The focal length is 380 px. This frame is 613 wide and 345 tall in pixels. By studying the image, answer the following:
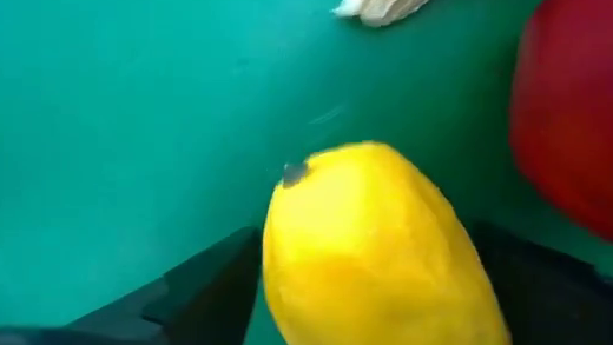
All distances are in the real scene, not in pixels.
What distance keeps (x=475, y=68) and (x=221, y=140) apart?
0.244 ft

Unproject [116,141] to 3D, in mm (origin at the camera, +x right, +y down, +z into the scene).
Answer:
(-58, -9, 121)

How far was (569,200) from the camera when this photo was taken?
0.068 metres

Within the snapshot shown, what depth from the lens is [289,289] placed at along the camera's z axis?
0.275ft

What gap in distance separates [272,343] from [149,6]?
0.113 meters

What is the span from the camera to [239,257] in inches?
3.50

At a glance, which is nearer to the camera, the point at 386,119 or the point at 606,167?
the point at 606,167

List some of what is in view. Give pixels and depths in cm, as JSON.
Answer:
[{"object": "lemon", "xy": [383, 276], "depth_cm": 7.6}]

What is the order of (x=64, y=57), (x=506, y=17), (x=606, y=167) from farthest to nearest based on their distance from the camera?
1. (x=64, y=57)
2. (x=506, y=17)
3. (x=606, y=167)

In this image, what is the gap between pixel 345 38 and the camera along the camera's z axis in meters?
0.103

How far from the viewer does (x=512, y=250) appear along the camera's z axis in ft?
0.268

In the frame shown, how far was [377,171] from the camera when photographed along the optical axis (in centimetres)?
8.2

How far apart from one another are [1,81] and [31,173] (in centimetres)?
2.9

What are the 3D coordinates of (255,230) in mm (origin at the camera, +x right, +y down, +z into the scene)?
(-14, 16, 105)

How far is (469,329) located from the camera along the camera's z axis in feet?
0.250

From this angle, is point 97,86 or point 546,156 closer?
point 546,156

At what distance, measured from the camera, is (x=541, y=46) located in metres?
0.069

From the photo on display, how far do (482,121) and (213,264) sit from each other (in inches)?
3.11
